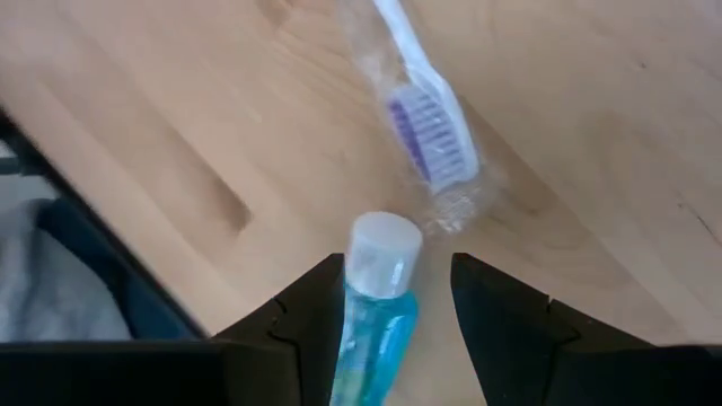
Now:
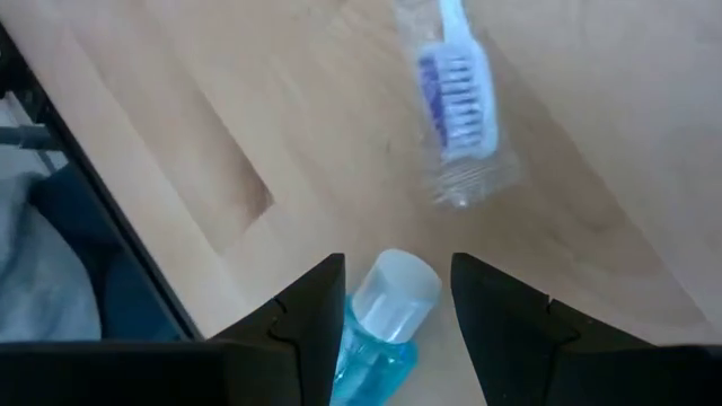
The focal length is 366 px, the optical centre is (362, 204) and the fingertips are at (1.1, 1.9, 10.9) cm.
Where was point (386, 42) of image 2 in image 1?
[324, 62]
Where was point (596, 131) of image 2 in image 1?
[525, 129]
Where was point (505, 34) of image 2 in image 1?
[434, 48]
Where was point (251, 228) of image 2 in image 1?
[236, 240]
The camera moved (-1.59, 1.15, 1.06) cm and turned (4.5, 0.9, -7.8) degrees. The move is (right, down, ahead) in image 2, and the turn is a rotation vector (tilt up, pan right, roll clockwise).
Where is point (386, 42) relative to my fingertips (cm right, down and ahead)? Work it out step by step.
Match in image 1: (324, 62)
Lens distortion: small
Corrected for the turn = (324, 62) rotated by (-4.5, -0.9, 7.8) degrees = (337, 90)
Parallax in x = 337 − 386 = -49 px
Pixels from centre = 337 − 362 = -25 px
Depth = (focal length × move right − pixels from centre × move ahead) ÷ parallax = (366 × (-1.59) − (-25) × 1.06) ÷ (-49) = (-581.94 − (-26.5)) ÷ (-49) = -555.44 ÷ (-49) = 11.3 cm
Right of the camera = (x − centre x) × depth ÷ focal length = (386 − 362) × 11.3 ÷ 366 = 0.7 cm
Down from the camera = (y − centre y) × depth ÷ focal length = (42 − 204) × 11.3 ÷ 366 = -5.0 cm
Offset = (right, down, depth) − fingertips = (0.7, -5.0, 11.3) − (1.1, 1.9, 10.9) = (-0.4, -6.9, 0.4) cm
Is that point where the fingertips would close? no
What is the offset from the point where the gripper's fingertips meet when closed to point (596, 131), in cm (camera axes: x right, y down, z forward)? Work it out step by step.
Match in image 1: (525, 129)
Lens distortion: small
Corrected for the turn = (525, 129) rotated by (-4.5, -0.9, 7.8) degrees = (523, 181)
Parallax in x = 523 − 596 = -73 px
Pixels from centre = 523 − 362 = 161 px
Depth = (focal length × move right − pixels from centre × move ahead) ÷ parallax = (366 × (-1.59) − 161 × 1.06) ÷ (-73) = (-581.94 − 170.66) ÷ (-73) = -752.6 ÷ (-73) = 10.3 cm
Right of the camera = (x − centre x) × depth ÷ focal length = (596 − 362) × 10.3 ÷ 366 = 6.6 cm
Down from the camera = (y − centre y) × depth ÷ focal length = (131 − 204) × 10.3 ÷ 366 = -2.1 cm
Offset = (right, down, depth) − fingertips = (6.6, -2.1, 10.3) − (1.1, 1.9, 10.9) = (5.5, -4.0, -0.6) cm
Is that point where the fingertips would close? no
